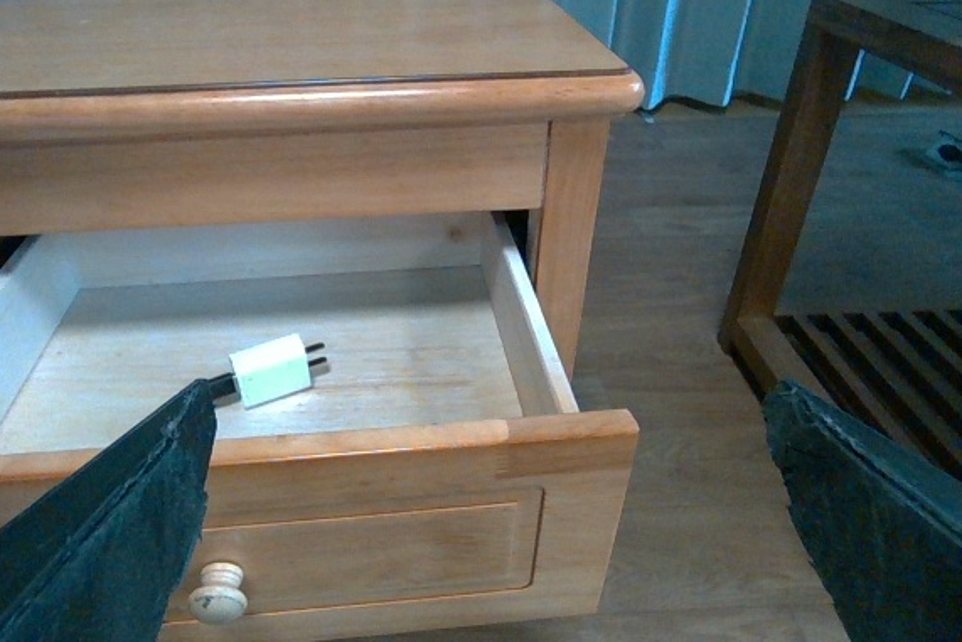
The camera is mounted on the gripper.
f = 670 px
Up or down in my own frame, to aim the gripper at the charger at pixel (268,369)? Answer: down
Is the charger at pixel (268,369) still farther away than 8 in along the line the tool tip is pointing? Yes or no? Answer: yes
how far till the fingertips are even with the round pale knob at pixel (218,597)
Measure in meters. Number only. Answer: 0.097
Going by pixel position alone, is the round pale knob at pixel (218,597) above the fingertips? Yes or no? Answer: no
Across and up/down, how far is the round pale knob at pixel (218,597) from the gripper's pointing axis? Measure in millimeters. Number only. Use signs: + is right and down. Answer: -98, 206
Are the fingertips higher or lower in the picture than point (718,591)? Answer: higher
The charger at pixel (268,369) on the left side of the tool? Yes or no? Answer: yes
